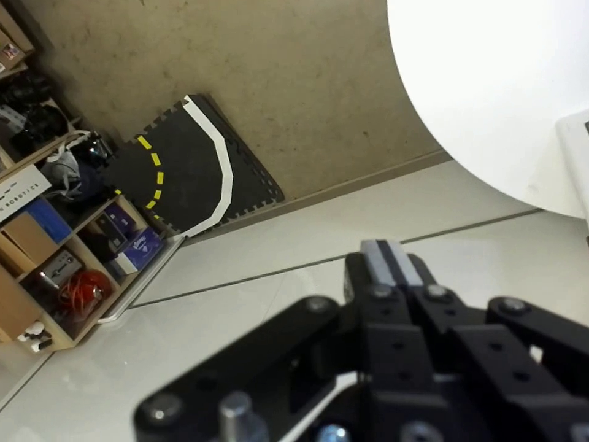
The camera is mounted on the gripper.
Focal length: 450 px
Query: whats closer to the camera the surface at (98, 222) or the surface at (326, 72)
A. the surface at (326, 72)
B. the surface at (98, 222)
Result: A. the surface at (326, 72)
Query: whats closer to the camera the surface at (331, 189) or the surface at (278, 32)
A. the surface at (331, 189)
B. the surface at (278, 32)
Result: B. the surface at (278, 32)
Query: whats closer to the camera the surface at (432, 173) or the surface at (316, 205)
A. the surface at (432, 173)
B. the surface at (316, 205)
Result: A. the surface at (432, 173)
